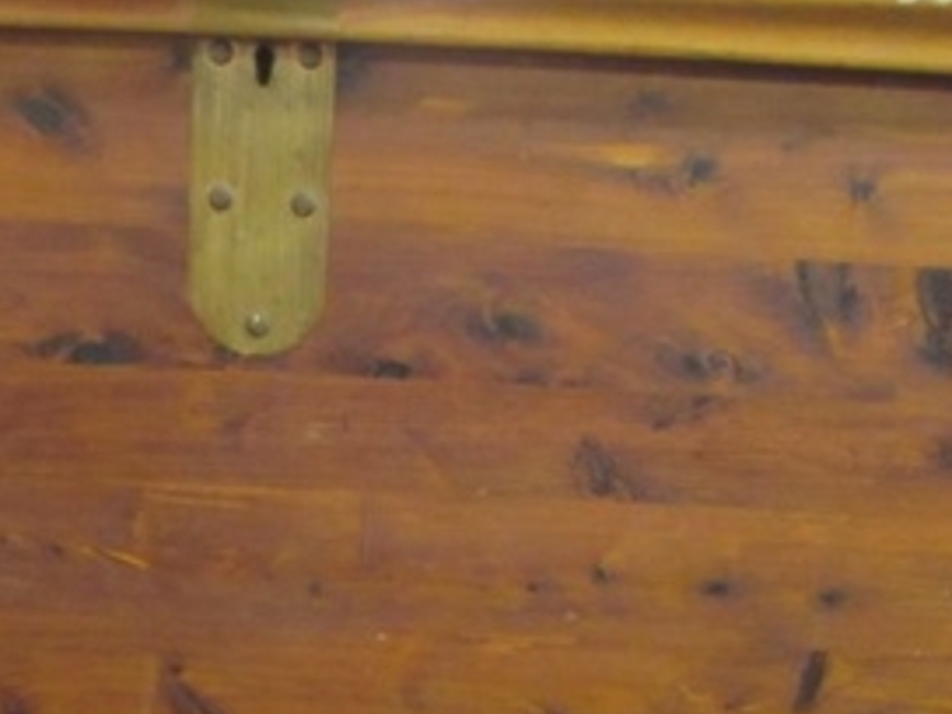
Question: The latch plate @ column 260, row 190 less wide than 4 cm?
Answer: No

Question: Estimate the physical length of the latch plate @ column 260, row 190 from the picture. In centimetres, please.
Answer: 15.8 cm

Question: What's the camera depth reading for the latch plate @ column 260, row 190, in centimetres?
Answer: 93.4 cm

